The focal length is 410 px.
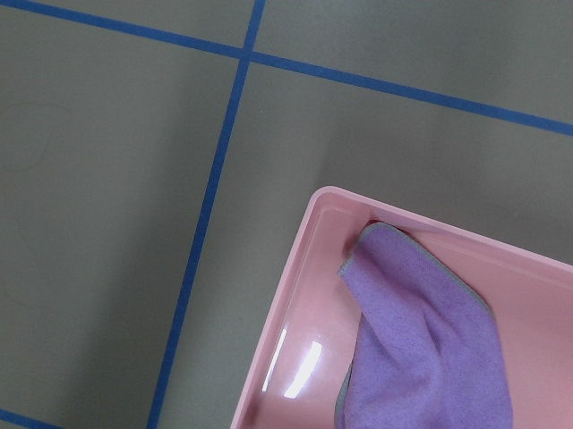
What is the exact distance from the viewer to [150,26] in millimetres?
399

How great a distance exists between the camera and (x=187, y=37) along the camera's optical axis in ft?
1.302

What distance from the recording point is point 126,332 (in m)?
0.399

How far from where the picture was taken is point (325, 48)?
0.388 metres

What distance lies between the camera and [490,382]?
1.175ft

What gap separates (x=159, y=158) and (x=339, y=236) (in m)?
0.187

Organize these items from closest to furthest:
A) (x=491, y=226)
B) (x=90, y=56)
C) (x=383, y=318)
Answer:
(x=383, y=318)
(x=491, y=226)
(x=90, y=56)

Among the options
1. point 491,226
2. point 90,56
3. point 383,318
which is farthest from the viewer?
point 90,56

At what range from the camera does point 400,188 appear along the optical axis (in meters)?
0.383

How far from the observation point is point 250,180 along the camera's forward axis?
0.392 m

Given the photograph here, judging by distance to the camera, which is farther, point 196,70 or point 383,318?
point 196,70

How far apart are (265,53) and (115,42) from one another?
0.147 metres

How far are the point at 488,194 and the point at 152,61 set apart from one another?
34.0 centimetres

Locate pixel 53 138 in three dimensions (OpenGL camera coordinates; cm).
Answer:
(-22.9, 7.3, -40.5)

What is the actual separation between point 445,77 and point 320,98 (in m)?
0.116

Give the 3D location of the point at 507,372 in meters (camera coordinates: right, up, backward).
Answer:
(0.199, -0.144, -0.373)

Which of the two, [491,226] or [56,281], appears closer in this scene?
[491,226]

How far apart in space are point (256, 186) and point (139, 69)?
161 mm

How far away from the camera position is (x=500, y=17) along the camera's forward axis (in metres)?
0.378

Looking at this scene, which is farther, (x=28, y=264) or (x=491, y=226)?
(x=28, y=264)

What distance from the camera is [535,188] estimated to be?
375mm

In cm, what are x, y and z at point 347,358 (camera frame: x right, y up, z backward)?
(5.6, -13.5, -38.3)

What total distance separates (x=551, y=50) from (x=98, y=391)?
1.749 feet
